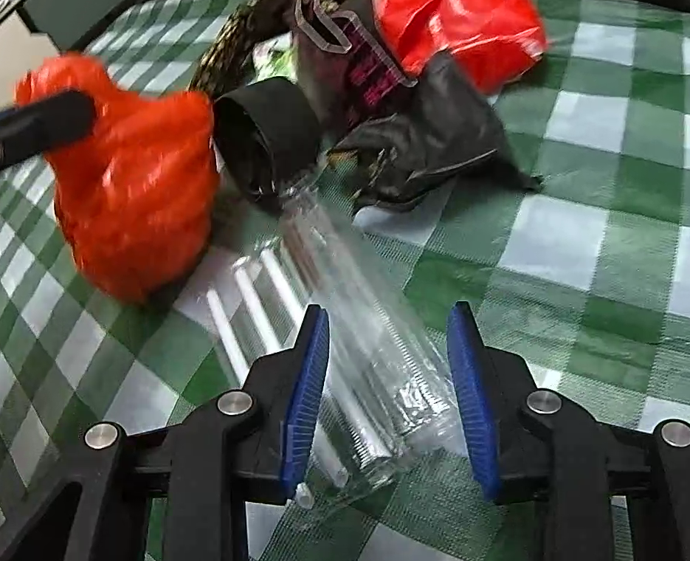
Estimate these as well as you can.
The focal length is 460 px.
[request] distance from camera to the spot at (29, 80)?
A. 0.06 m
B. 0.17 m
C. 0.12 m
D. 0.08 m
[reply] C.
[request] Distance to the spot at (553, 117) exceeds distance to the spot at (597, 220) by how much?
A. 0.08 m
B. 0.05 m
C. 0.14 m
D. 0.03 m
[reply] D.
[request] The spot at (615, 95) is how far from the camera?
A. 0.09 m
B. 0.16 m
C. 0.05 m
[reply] B.
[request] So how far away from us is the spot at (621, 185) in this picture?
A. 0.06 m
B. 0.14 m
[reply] B.
